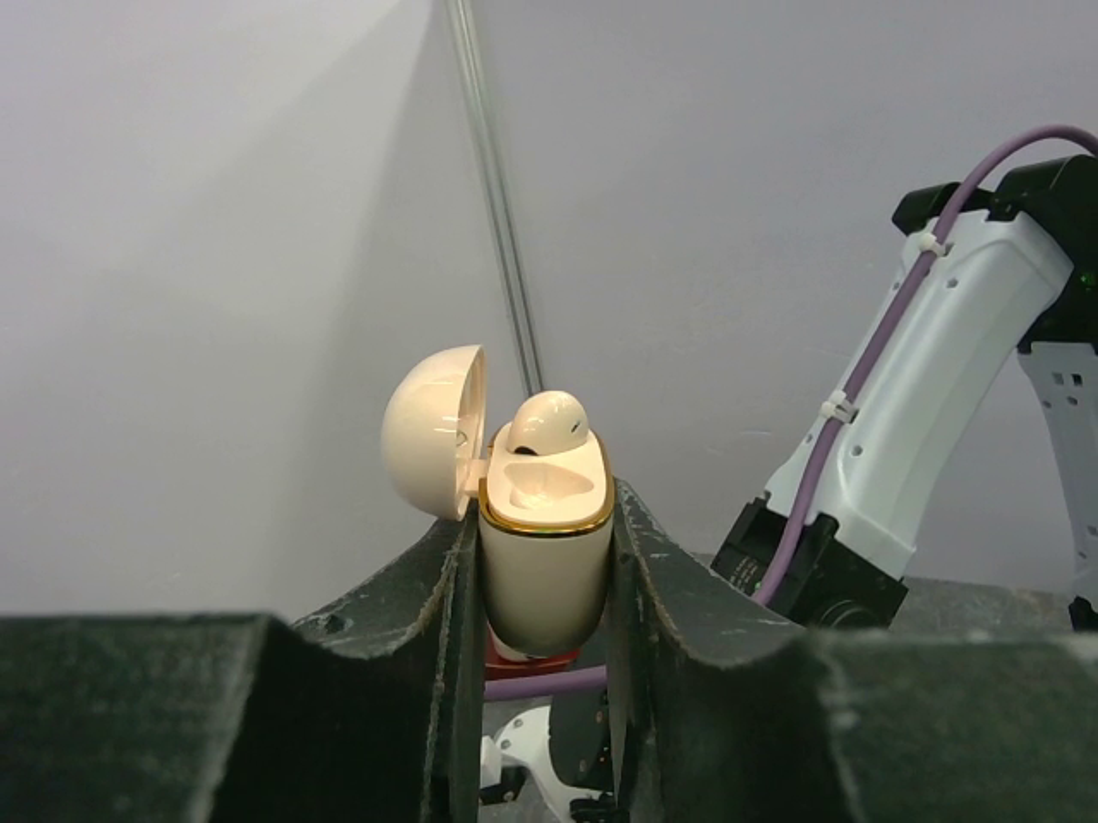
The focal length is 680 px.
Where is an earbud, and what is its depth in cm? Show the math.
Location: (551, 420)
Opposite edges: (513, 423), (587, 423)
Apparent size = 587 - 513 = 74 px
Physical size ≈ 1.5 cm
Depth = focal length * physical size / apparent size = 680 * 1.5 / 74 = 13.8 cm
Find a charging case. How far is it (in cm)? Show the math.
Location: (542, 506)
Opposite edges: (428, 357), (598, 618)
Apparent size = sqrt((598 - 428)^2 + (618 - 357)^2) = 311 px
Physical size ≈ 5.9 cm
Depth = focal length * physical size / apparent size = 680 * 5.9 / 311 = 12.9 cm
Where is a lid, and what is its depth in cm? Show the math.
Location: (433, 429)
Opposite edges: (417, 508), (449, 350)
Apparent size = sqrt((449 - 417)^2 + (508 - 350)^2) = 161 px
Physical size ≈ 3.1 cm
Depth = focal length * physical size / apparent size = 680 * 3.1 / 161 = 13.1 cm
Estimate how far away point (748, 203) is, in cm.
81.5
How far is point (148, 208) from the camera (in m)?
0.67
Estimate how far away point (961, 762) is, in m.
0.03
